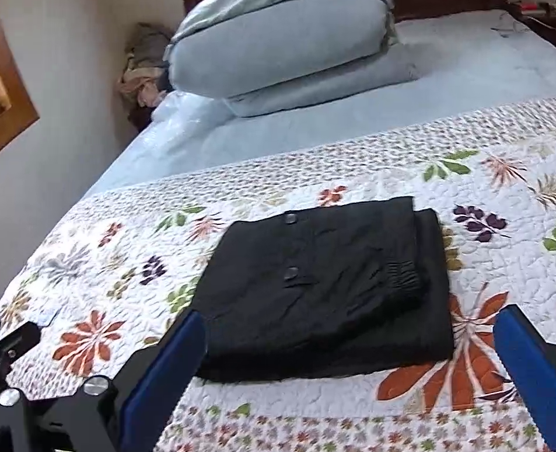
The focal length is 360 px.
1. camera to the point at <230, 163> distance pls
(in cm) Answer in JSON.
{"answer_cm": 95.1}
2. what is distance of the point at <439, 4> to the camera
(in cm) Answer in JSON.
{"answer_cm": 145.0}
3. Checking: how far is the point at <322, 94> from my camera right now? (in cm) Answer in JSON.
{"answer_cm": 101.8}
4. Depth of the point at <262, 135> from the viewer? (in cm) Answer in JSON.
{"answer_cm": 102.3}
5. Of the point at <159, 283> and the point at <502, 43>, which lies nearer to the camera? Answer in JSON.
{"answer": "point at <159, 283>"}
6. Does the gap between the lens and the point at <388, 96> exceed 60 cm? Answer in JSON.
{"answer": true}
